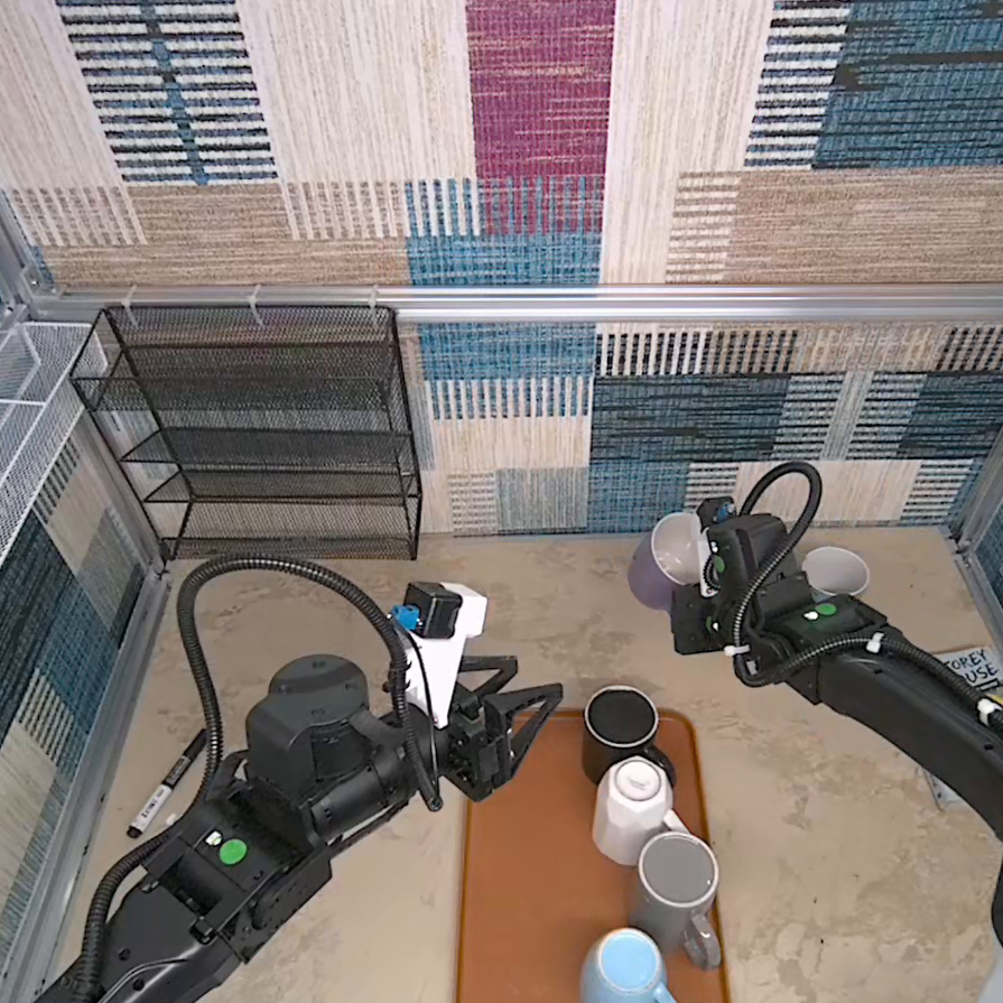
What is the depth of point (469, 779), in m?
0.579
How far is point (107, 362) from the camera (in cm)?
94.7
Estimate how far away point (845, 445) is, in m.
1.168
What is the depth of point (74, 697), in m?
1.065
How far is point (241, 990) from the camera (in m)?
0.843
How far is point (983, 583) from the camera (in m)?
1.235
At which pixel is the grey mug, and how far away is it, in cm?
(678, 873), 79.3 cm
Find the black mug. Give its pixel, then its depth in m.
(620, 720), 0.922 m
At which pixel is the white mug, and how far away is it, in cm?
(634, 795), 84.8 cm
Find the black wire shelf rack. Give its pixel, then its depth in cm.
(211, 412), 110.6 cm
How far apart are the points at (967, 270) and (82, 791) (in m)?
1.213
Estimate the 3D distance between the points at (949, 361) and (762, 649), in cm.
63.1
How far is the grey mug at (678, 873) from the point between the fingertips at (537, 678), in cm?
27.1
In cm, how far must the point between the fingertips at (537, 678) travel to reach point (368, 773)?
16.2
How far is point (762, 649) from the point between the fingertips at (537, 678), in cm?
17.9
